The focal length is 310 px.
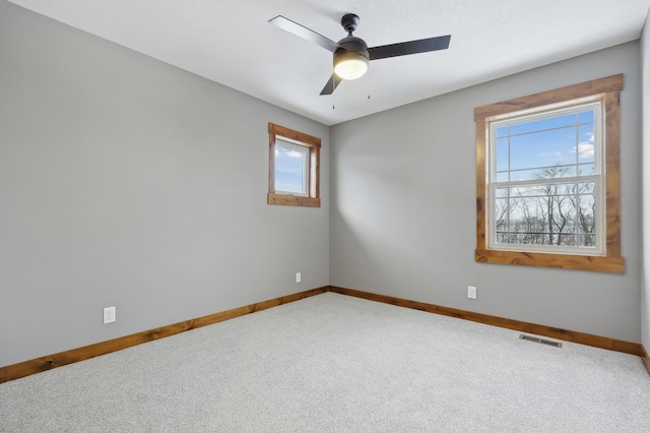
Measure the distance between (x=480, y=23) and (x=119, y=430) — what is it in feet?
11.4

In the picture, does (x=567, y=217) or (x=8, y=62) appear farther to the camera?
(x=567, y=217)

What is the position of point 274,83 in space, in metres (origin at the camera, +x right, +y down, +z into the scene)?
(-0.54, -1.43, 3.34)

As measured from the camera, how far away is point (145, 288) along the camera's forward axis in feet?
9.05

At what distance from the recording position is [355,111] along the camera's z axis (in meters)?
4.16

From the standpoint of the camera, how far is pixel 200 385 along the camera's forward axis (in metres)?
2.00

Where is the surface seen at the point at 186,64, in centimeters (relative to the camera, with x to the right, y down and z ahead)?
(-133, -145, 295)

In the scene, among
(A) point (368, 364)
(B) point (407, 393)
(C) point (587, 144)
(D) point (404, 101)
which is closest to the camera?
(B) point (407, 393)

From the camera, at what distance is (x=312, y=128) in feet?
14.8

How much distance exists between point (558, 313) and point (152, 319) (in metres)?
3.70

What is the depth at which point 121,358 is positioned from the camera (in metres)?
2.41

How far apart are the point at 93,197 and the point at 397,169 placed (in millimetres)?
3213

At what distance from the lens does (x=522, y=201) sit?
315cm

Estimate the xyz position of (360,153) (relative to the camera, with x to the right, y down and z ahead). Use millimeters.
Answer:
(500, -891, 4398)

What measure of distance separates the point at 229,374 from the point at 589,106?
3.74 m

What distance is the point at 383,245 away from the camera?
13.5ft

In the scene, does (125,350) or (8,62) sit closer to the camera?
(8,62)

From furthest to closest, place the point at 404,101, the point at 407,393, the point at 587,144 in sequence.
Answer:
1. the point at 404,101
2. the point at 587,144
3. the point at 407,393

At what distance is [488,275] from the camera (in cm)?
324

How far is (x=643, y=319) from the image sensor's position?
2.37m

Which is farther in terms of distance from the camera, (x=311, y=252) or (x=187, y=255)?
(x=311, y=252)

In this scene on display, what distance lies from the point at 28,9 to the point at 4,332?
7.38 ft

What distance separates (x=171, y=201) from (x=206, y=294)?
1.02 metres
